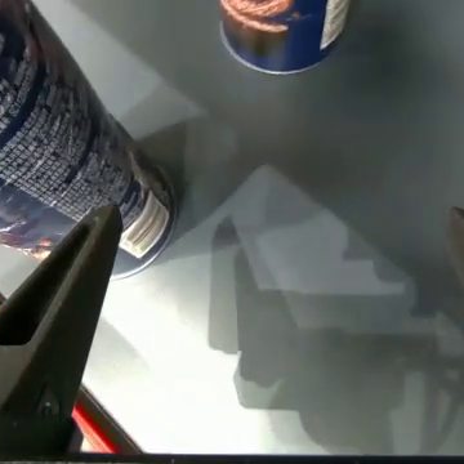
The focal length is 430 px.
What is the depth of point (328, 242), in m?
0.210
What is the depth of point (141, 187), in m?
0.169
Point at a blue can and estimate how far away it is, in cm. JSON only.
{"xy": [281, 32], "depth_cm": 21.1}
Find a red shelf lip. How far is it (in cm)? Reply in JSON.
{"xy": [93, 433], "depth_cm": 19.4}
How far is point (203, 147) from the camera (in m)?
0.229
